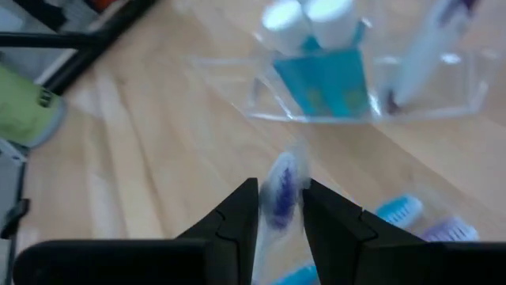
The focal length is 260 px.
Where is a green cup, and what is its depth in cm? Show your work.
Location: (32, 108)
Edges: (6, 138), (35, 85)
Span in pixels = √((35 - 6)² + (138 - 85)²) = 60 px
Physical span ≈ 9.9 cm
Depth = focal length × physical span / span in pixels = 260 × 9.9 / 60 = 42.9 cm
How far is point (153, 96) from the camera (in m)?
0.343
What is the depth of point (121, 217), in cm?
26.8
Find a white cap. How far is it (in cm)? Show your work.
Location: (330, 14)
Edges: (311, 24), (356, 24)
Span in pixels = 356 - 311 = 45 px
Physical span ≈ 2.4 cm
Depth = focal length × physical span / span in pixels = 260 × 2.4 / 45 = 13.9 cm
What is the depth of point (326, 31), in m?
0.136
